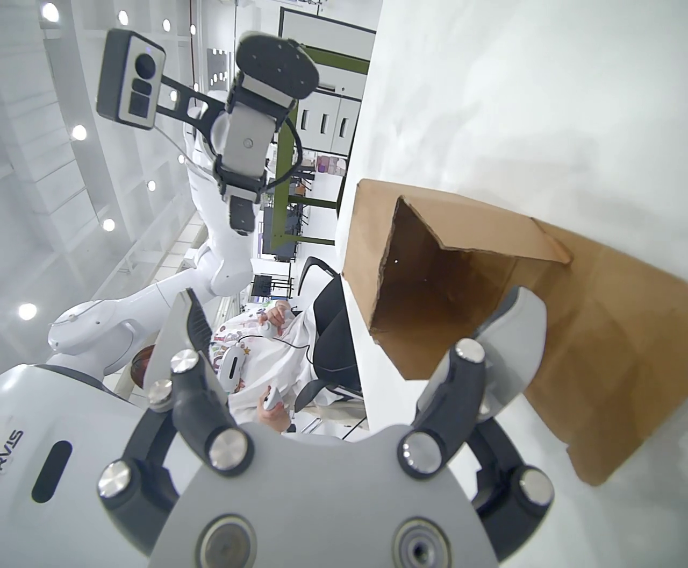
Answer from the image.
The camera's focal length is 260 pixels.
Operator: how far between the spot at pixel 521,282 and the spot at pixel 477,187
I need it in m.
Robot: 0.078
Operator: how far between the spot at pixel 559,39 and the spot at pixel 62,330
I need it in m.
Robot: 0.721
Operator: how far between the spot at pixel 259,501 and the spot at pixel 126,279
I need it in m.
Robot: 6.390
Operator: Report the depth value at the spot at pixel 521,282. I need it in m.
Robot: 0.138
